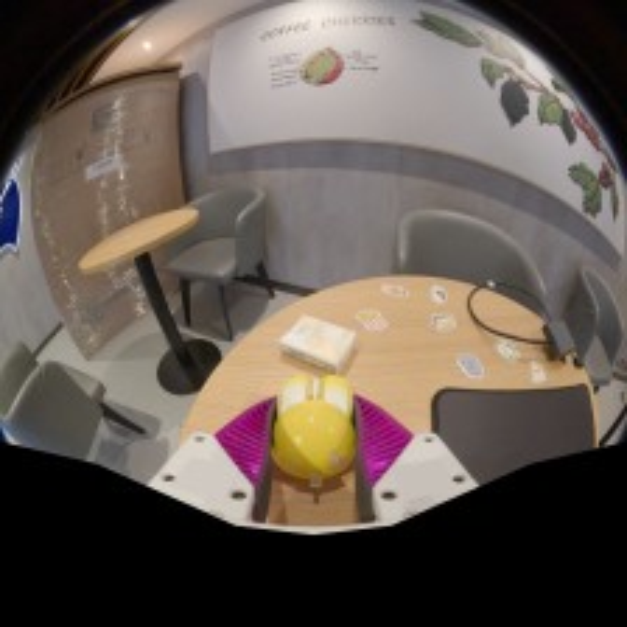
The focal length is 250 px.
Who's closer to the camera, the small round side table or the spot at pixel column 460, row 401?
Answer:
The spot at pixel column 460, row 401.
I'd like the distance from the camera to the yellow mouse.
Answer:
11.6 centimeters.
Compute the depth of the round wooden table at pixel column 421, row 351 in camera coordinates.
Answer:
24.9 centimeters.
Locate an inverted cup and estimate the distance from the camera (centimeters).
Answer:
I don't see an inverted cup.
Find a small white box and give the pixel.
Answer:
column 317, row 340
